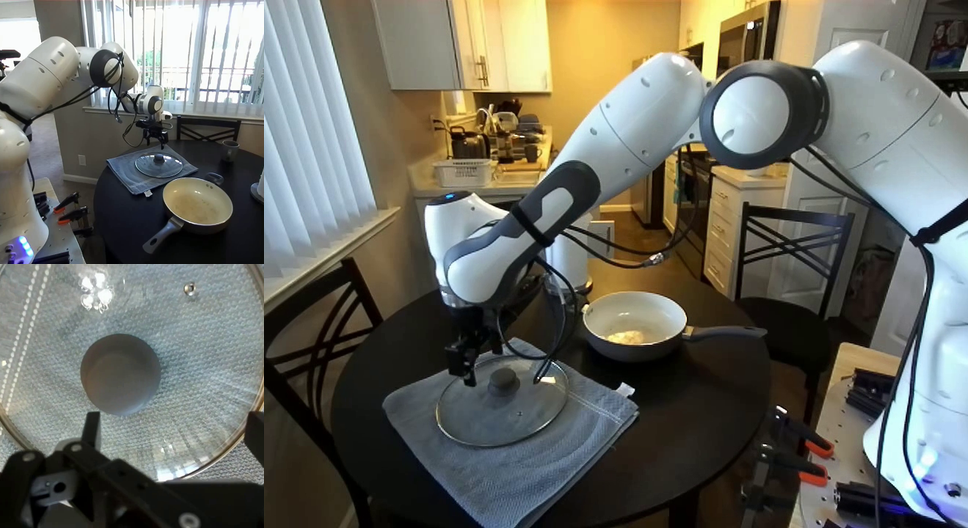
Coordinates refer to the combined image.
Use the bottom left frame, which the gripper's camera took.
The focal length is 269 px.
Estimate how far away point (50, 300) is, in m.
0.233
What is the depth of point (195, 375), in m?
0.247
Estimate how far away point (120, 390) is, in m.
0.212
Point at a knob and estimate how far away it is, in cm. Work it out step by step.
Location: (120, 373)
Endpoints: (91, 401), (148, 344)
Apparent size = sqrt((148 - 91)^2 + (401 - 344)^2) = 81 px
True size ≈ 6.5 cm
Distance from the camera = focal length * true size / apparent size = 269 * 6.5 / 81 = 21.6 cm
